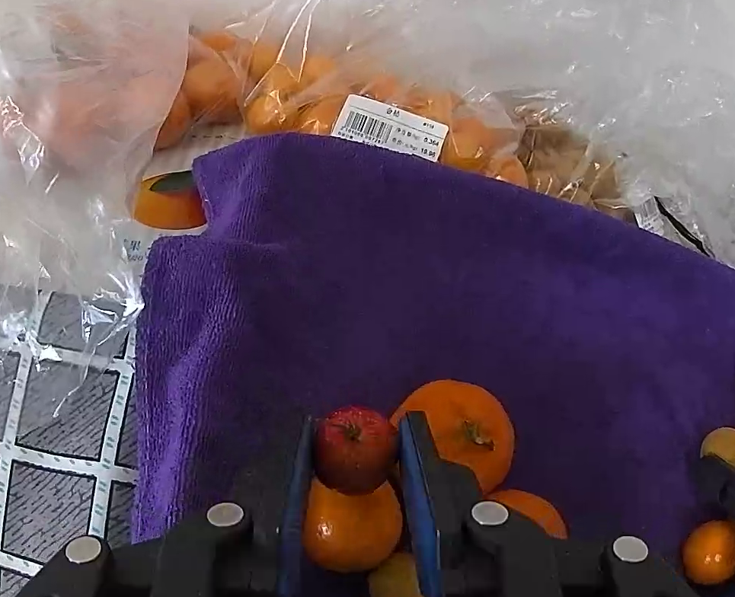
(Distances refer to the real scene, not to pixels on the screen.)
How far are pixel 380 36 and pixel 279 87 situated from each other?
0.07 meters

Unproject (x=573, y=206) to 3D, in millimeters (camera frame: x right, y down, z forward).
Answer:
(108, -48, 226)

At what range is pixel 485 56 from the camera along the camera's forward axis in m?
0.26

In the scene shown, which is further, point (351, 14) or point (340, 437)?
point (351, 14)

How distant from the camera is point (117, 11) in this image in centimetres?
19.3

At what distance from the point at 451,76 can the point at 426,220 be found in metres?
0.11

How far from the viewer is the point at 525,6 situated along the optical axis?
0.24 metres

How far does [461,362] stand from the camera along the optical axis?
19.1 centimetres

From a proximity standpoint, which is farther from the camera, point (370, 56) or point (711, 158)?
point (711, 158)

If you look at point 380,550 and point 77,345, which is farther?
point 77,345

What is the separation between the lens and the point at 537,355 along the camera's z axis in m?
0.20

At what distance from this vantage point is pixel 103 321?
0.445ft

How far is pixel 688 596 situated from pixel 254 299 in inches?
5.50

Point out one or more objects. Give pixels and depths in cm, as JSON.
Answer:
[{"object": "small red apple", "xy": [354, 447], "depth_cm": 10.7}, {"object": "purple towel", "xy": [438, 295], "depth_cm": 20.8}]

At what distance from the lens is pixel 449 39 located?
9.71 inches

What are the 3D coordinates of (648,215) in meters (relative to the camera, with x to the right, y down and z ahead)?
(0.180, -0.054, 0.258)

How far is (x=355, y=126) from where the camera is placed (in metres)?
0.23

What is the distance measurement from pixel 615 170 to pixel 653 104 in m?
0.08
